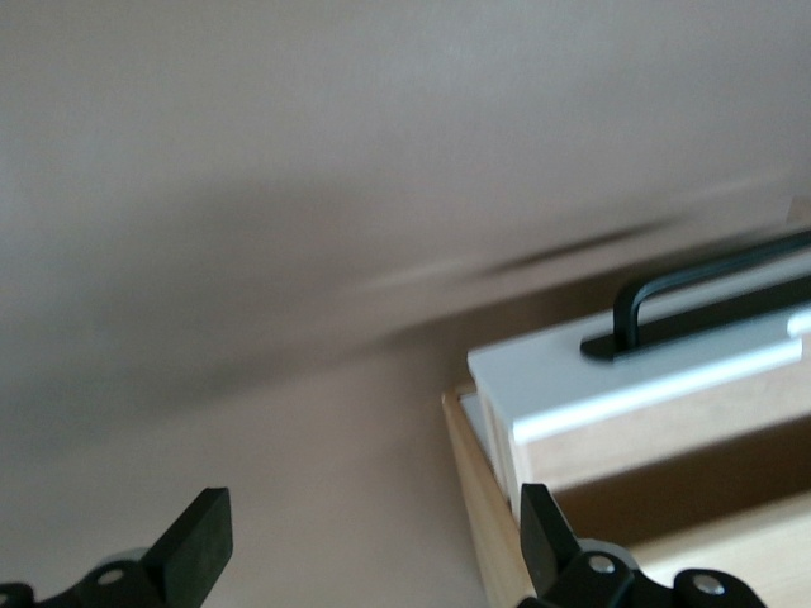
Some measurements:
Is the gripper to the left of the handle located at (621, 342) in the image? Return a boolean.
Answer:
True
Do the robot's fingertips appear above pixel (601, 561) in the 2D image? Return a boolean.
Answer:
True
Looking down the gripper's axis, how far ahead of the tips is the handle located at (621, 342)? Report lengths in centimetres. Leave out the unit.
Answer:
9.1
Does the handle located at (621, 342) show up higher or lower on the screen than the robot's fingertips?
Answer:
Higher
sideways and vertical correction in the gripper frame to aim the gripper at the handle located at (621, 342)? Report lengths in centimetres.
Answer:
right by 11.9 and up by 3.7
